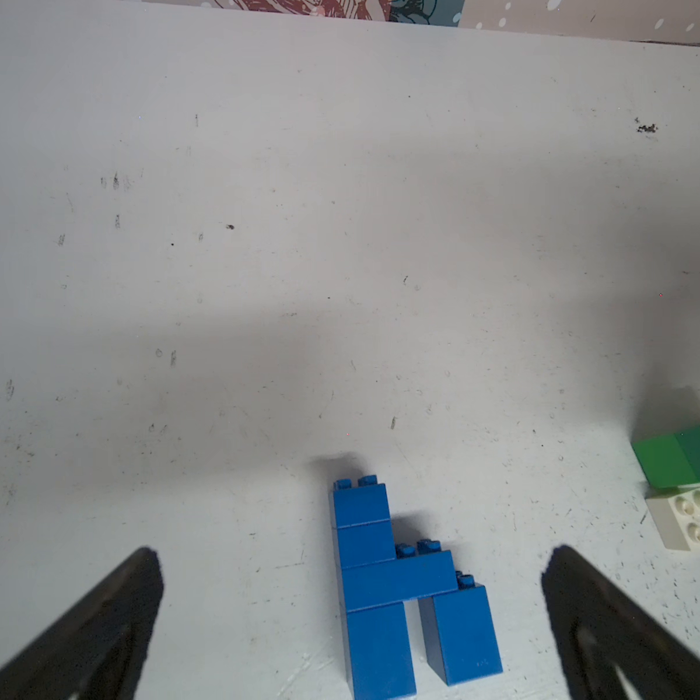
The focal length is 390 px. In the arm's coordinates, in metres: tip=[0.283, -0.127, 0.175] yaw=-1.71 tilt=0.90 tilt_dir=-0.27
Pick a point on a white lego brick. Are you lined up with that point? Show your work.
White lego brick: at (682, 511)
Going straight down, the gripper lands at: (309, 543)
Gap right in the image ≈ 0.245 m
Gap up in the image ≈ 0.016 m
Image right, in the arm's axes = (cos(yaw), sin(yaw)) = (cos(-1.71), sin(-1.71)) = (-0.139, -0.990)
Image up, in the arm's axes = (-sin(yaw), cos(yaw)) = (0.990, -0.139)
Move = gap right × image right + gap up × image up = 0.245 × (-0.139, -0.990) + 0.016 × (0.990, -0.139) = (-0.018, -0.245) m
Goal = tip + move = (0.283, -0.127) + (-0.018, -0.245) = (0.265, -0.372) m
Length of the move = √((-0.018)² + (-0.245)²) = 0.246 m
Lined up (within 0.02 m)? 0.246 ≥ 0.02, so no
